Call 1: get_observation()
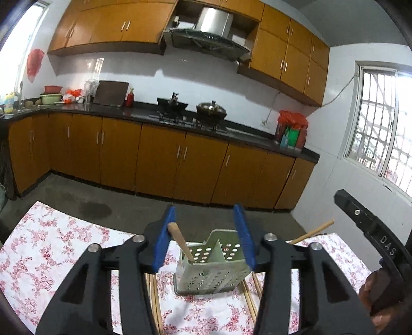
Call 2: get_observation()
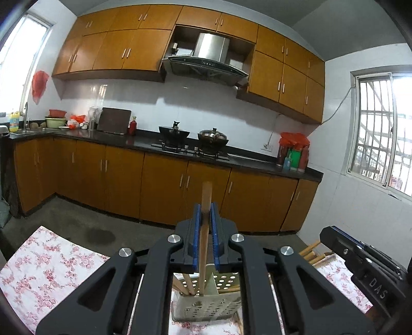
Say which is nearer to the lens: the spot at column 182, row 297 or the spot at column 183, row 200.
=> The spot at column 182, row 297
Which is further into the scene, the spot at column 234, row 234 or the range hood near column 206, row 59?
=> The range hood near column 206, row 59
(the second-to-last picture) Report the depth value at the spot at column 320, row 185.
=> 4.8 feet
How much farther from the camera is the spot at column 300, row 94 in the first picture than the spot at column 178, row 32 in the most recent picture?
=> 0.8 feet
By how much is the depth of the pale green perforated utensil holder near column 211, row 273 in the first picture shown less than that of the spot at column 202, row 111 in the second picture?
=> 5.1 feet
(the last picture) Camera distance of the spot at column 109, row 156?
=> 3.9 feet
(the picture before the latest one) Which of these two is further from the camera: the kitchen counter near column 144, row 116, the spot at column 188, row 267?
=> The kitchen counter near column 144, row 116
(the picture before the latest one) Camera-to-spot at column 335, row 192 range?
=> 4.1 feet
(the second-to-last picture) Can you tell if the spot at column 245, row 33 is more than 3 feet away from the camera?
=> Yep
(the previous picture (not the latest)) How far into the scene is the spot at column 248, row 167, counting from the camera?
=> 4.8 feet
